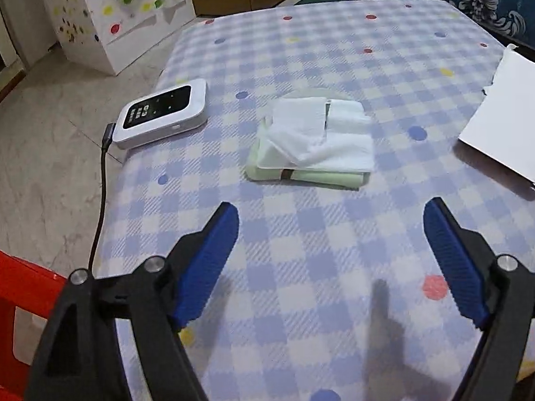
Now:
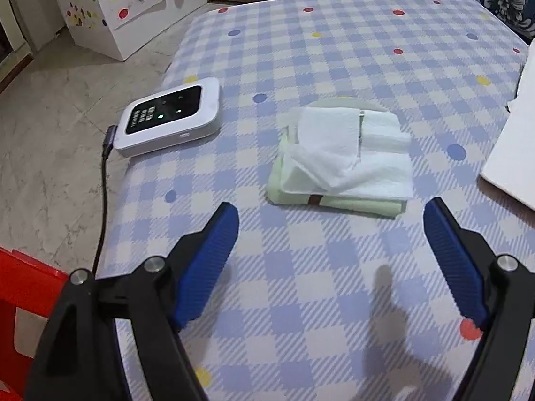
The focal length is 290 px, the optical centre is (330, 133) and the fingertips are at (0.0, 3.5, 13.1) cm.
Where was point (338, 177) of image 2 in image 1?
[305, 153]
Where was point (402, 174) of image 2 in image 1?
[363, 150]
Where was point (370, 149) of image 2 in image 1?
[335, 130]
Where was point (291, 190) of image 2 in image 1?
[266, 166]
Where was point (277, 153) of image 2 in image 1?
[255, 138]
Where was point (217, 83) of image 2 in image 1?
[205, 82]
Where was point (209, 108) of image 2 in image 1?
[197, 102]
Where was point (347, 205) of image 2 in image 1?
[315, 178]
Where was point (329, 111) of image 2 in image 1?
[300, 100]
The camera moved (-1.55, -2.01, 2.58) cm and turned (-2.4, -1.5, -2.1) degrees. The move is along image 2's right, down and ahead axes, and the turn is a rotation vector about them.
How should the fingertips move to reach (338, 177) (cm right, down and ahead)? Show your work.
Match in image 1: (305, 153)
Lens distortion: small
Without the rotation = (305, 153) rotated by (2.4, 1.5, 2.1) degrees = (312, 140)
Disparity in y = 140 - 177 = -37 px
Pixels from centre = 140 - 133 = 7 px
Depth = (focal length * move down - pixels from centre * move ahead) / disparity = (290 * (-2.01) - 7 * 2.58) / (-37) = (-582.9 - 18.06) / (-37) = -600.96 / (-37) = 16.2 cm
Right of the camera = (x - centre x) * depth / focal length = (338 - 330) * 16.2 / 290 = 0.4 cm
Down from the camera = (y - centre y) * depth / focal length = (177 - 133) * 16.2 / 290 = 2.5 cm
Offset = (right, down, depth) - fingertips = (0.4, 2.5, 16.2) - (0.0, 3.5, 13.1) = (0.4, -1.0, 3.1) cm
Between the fingers? no
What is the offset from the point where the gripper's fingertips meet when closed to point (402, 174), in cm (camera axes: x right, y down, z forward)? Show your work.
Match in image 1: (363, 150)
Lens distortion: small
Without the rotation = (363, 150) rotated by (2.4, 1.5, 2.1) degrees = (370, 139)
Disparity in y = 139 - 174 = -35 px
Pixels from centre = 139 - 133 = 6 px
Depth = (focal length * move down - pixels from centre * move ahead) / disparity = (290 * (-2.01) - 6 * 2.58) / (-35) = (-582.9 - 15.48) / (-35) = -598.38 / (-35) = 17.1 cm
Right of the camera: about 4.4 cm
Down from the camera: about 2.5 cm
Offset = (right, down, depth) - fingertips = (4.4, 2.5, 17.1) - (0.0, 3.5, 13.1) = (4.4, -1.0, 4.0) cm
Between the fingers? no
